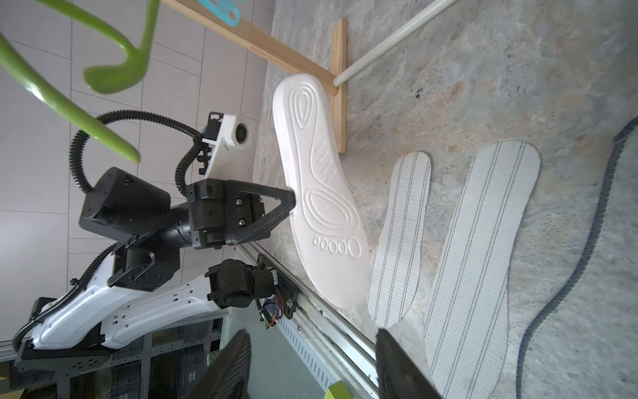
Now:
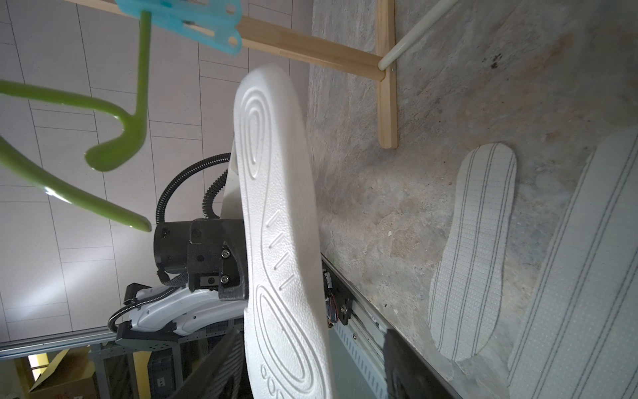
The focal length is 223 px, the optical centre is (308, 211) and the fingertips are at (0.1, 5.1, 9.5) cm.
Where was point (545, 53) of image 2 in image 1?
[448, 92]
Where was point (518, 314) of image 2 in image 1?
[431, 279]
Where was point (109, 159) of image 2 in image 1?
[109, 83]
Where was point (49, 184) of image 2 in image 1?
[36, 82]
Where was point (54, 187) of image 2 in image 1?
[42, 87]
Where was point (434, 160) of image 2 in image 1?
[374, 164]
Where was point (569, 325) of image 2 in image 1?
[461, 280]
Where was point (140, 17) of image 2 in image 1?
out of view
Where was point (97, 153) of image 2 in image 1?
[97, 74]
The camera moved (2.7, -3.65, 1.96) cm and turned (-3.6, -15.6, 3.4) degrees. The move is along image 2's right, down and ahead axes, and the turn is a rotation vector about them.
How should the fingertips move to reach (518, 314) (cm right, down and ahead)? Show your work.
Match in image 1: (431, 279)
Lens distortion: small
Corrected for the turn = (431, 279) rotated by (3.6, 15.6, -3.4) degrees = (528, 266)
Parallax in y = 266 - 314 = -48 px
Pixels from centre = 266 - 211 = 55 px
Depth = (focal length * move down - pixels from centre * move ahead) / parallax = (223 * (-3.65) - 55 * 1.96) / (-48) = (-813.95 - 107.8) / (-48) = -921.75 / (-48) = 19.2 cm
Right of the camera ≈ 18.1 cm
Down from the camera ≈ 8.2 cm
From the fingertips = (right, down, depth) - fingertips = (18.1, 8.2, 19.2) - (0.1, 5.1, 9.5) = (18.0, 3.1, 9.7) cm
Between the fingers? no
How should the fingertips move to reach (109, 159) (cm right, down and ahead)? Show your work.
Match in image 1: (109, 83)
Lens distortion: small
Corrected for the turn = (109, 83) rotated by (3.6, 15.6, -3.4) degrees = (188, 97)
Parallax in x = 188 - 109 = 79 px
Pixels from centre = 188 - 308 = -120 px
Depth = (focal length * move right - pixels from centre * move ahead) / parallax = (223 * 2.7 - (-120) * 1.96) / 79 = (602.1 - (-235.2)) / 79 = 837.3 / 79 = 10.6 cm
Right of the camera ≈ -9.5 cm
Down from the camera ≈ -2.3 cm
From the fingertips = (right, down, depth) - fingertips = (-9.5, -2.3, 10.6) - (0.1, 5.1, 9.5) = (-9.6, -7.4, 1.1) cm
Between the fingers? no
